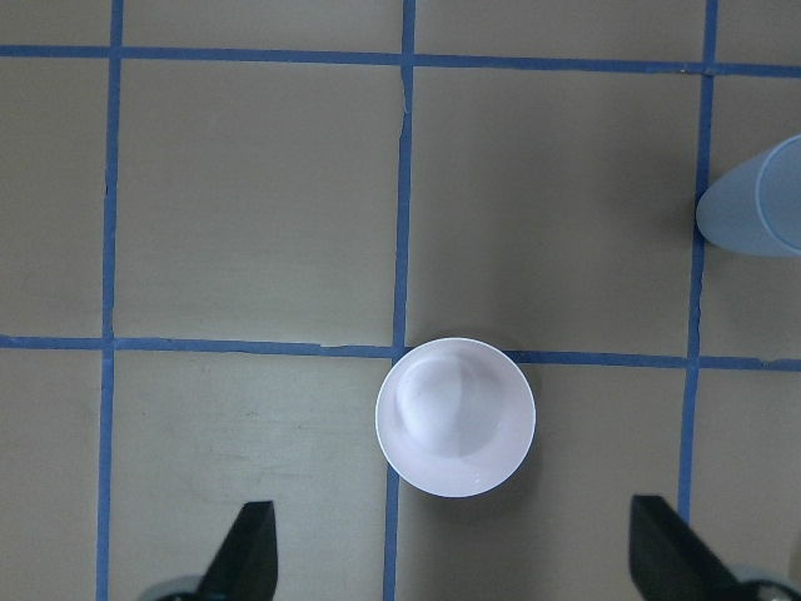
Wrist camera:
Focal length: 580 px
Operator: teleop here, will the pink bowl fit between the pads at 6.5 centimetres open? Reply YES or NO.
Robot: NO
